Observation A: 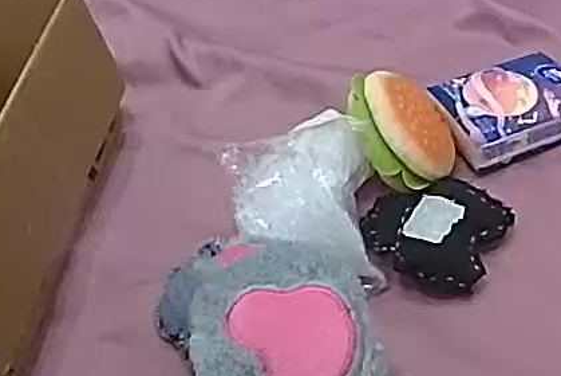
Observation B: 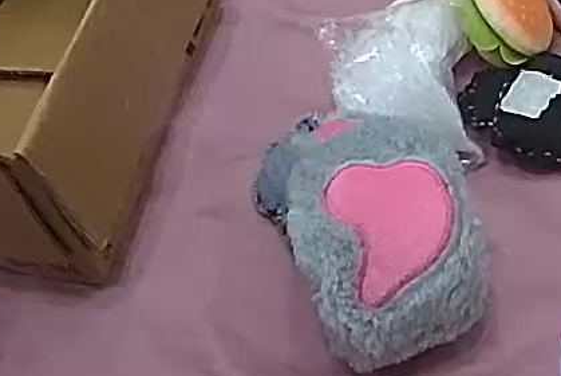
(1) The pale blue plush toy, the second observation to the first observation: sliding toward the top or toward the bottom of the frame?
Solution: Toward the bottom
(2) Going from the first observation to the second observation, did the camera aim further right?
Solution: No
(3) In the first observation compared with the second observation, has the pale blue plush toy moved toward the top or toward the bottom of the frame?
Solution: Toward the bottom
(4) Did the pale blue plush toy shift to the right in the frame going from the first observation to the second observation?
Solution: Yes
